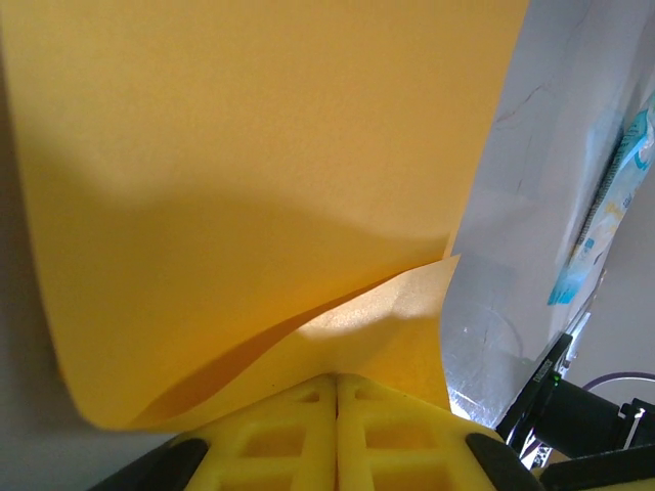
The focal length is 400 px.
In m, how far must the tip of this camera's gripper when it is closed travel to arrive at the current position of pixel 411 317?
0.030

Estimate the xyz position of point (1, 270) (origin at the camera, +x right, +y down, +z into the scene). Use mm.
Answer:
(-32, 3, 40)

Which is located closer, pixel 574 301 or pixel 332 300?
pixel 332 300

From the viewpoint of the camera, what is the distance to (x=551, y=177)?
18.3 centimetres

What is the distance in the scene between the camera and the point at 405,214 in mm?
93

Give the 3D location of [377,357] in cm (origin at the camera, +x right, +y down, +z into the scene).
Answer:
(1.2, 2.9, 10.2)

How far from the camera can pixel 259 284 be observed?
67 millimetres

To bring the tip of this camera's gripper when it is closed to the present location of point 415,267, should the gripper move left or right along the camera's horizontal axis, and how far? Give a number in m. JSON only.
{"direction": "right", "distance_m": 0.021}

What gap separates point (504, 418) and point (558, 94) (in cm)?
27.4

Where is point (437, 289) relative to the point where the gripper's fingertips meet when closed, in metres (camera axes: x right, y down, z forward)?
(0.030, -0.022, 0.021)

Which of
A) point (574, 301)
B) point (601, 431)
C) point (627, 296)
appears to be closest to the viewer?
point (601, 431)

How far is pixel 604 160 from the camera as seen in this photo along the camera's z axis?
0.899 feet

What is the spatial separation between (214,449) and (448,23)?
9.0cm

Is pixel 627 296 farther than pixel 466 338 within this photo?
Yes

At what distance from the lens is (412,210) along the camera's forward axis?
9.4 centimetres

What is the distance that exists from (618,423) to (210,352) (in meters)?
0.405

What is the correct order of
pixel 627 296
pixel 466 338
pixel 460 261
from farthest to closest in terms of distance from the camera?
pixel 627 296, pixel 466 338, pixel 460 261

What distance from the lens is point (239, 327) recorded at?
67 millimetres

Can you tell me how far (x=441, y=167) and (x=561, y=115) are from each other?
101 millimetres

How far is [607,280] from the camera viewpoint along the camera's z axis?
590mm

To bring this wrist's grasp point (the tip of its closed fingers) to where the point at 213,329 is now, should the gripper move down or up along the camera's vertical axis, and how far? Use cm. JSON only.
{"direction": "up", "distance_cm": 2.2}

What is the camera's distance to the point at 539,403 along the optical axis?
36.3cm

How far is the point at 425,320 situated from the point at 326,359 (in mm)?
41

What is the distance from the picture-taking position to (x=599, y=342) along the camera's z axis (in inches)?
24.38

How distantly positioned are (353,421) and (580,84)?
0.176m

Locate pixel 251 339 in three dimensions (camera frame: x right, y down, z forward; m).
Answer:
(-0.013, 0.016, 0.069)
